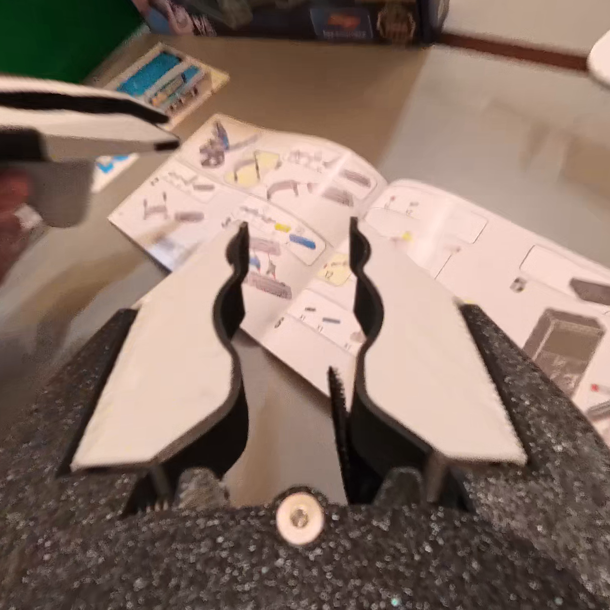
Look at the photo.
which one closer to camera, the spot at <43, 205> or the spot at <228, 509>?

The spot at <228, 509>

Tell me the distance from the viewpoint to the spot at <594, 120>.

22.7 centimeters

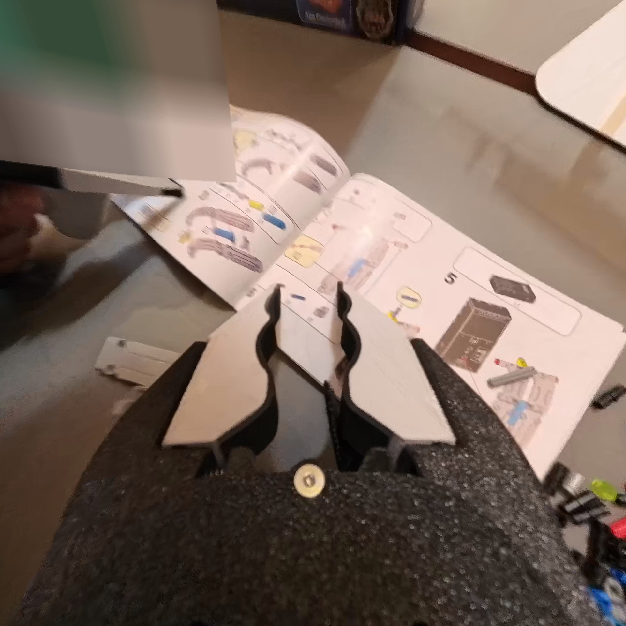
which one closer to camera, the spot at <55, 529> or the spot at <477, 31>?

The spot at <55, 529>

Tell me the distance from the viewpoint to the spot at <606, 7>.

20.9 centimeters

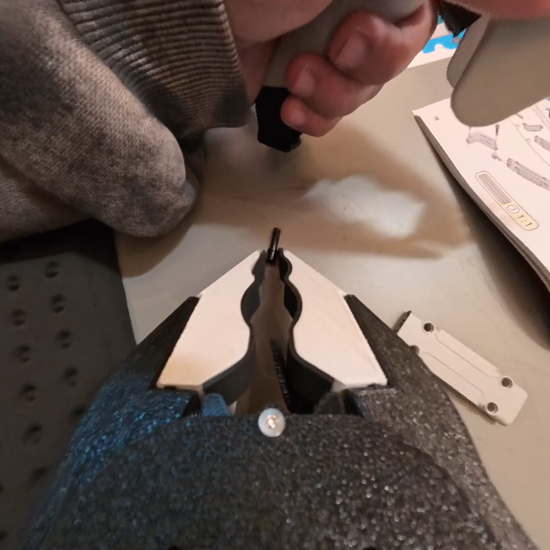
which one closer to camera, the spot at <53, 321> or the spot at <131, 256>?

The spot at <53, 321>

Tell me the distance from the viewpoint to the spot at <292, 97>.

10.8 centimeters

